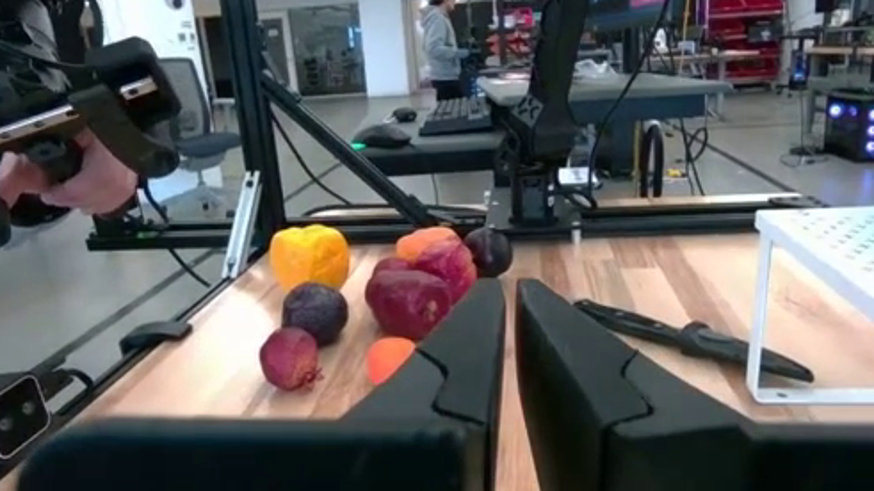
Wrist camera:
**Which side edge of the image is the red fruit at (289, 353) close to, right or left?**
Left.

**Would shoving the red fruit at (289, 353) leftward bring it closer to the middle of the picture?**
No.

